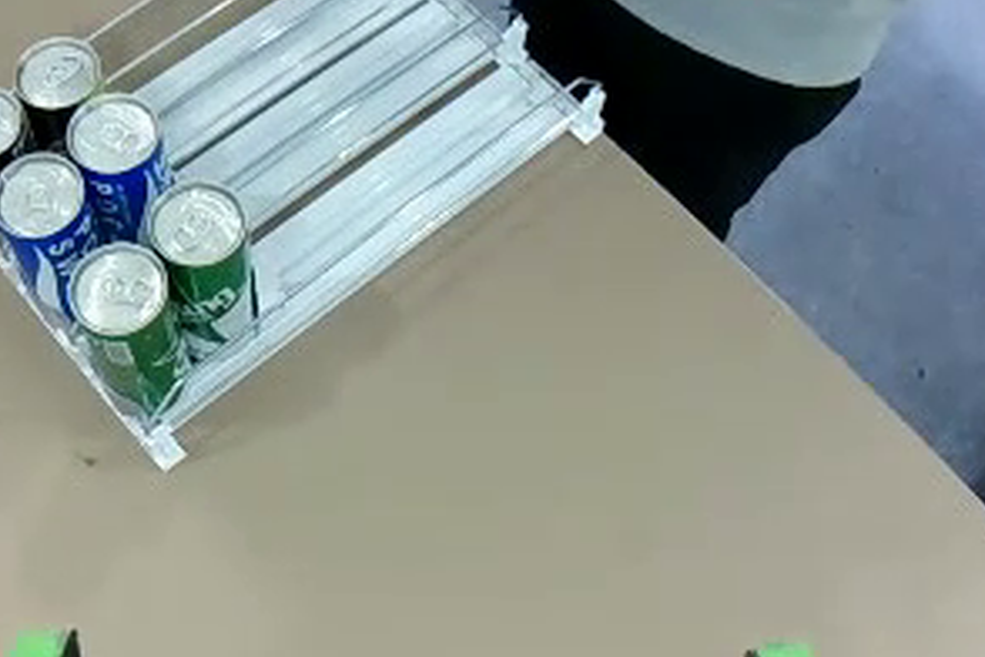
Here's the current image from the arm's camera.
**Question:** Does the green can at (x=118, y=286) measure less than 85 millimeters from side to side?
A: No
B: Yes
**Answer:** B

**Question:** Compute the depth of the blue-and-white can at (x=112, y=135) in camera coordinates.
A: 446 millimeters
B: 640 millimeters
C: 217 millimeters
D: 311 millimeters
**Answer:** B

